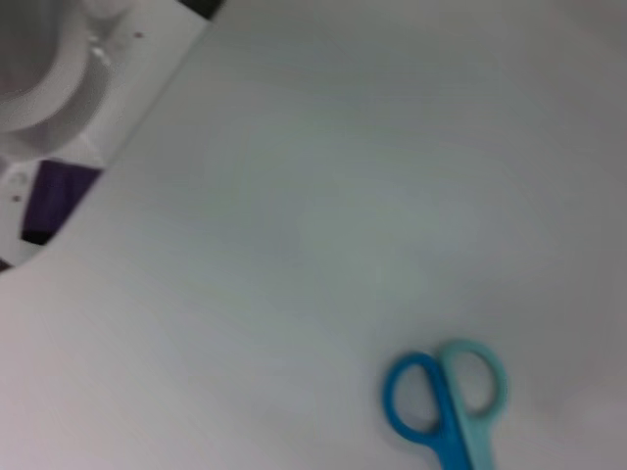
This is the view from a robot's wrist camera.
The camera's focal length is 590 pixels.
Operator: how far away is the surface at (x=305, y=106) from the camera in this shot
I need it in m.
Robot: About 0.256 metres
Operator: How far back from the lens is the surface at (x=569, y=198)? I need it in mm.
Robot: About 266 millimetres
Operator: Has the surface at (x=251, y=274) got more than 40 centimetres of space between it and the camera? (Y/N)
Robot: N
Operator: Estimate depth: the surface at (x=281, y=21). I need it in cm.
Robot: About 26.0 centimetres
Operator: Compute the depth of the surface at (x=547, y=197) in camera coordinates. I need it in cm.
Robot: About 26.4 centimetres
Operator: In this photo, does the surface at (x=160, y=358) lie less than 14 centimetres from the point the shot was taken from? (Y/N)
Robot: N
